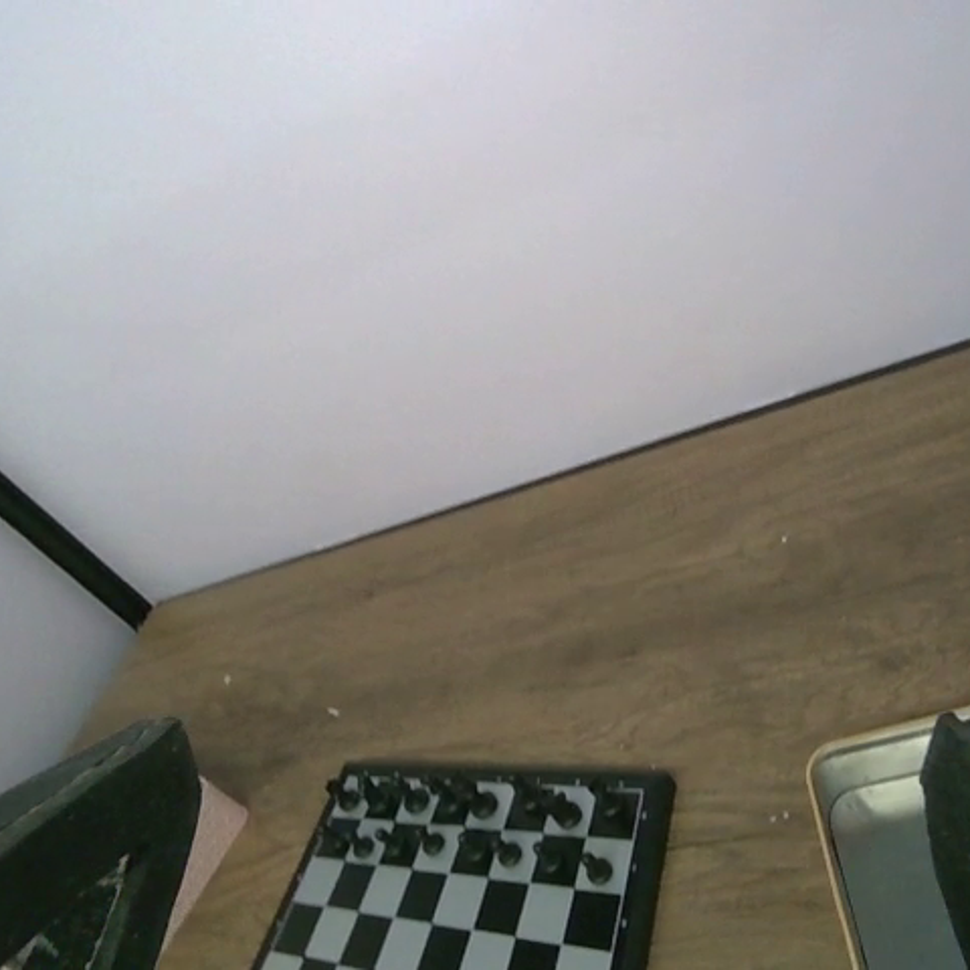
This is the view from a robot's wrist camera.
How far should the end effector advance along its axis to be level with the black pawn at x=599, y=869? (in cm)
Approx. 25.6 centimeters.
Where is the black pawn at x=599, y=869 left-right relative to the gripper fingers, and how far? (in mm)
Just about 28 millimeters to the right.
